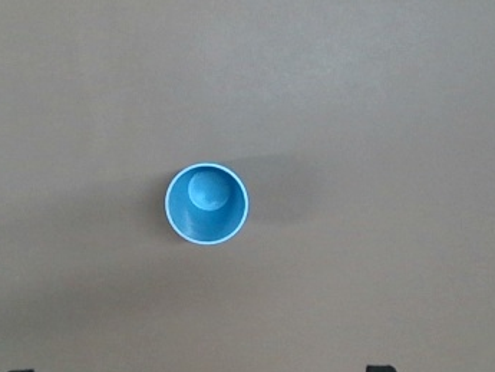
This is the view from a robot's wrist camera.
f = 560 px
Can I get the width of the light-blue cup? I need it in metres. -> about 0.090m
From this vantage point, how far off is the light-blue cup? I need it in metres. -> about 0.624m
